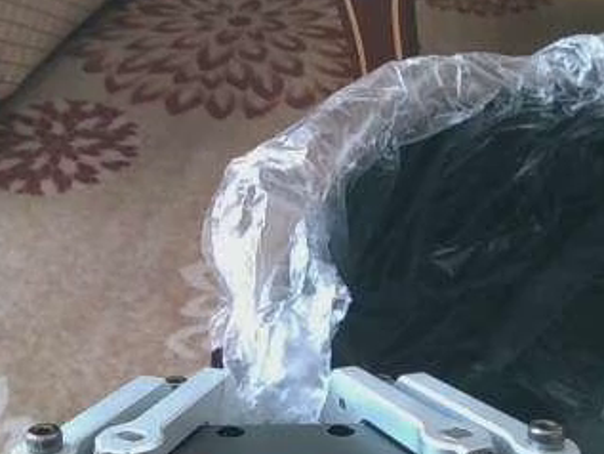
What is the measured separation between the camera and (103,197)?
887 millimetres

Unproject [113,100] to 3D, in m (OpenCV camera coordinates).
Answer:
(-0.269, -0.181, 1.046)

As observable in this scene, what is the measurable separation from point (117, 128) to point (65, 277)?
11.00 inches

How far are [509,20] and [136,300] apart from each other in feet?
2.711

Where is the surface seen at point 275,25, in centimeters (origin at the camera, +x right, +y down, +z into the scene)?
(-4.5, -33.2, 122.6)

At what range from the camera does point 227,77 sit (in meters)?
1.101

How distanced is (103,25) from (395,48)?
0.611 metres

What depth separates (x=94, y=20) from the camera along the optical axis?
121.7 centimetres

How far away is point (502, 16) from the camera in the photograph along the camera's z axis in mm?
1266

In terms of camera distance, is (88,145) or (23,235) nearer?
(23,235)

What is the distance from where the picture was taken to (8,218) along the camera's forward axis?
2.783ft

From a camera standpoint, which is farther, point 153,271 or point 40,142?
point 40,142

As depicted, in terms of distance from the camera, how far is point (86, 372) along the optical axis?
0.695m

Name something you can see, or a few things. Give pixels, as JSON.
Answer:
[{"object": "crinkly bag liner", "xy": [532, 216]}]

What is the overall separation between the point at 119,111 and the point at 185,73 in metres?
0.134

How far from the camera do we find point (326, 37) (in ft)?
3.916

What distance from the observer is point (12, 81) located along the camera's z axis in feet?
3.140

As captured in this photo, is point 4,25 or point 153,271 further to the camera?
point 4,25
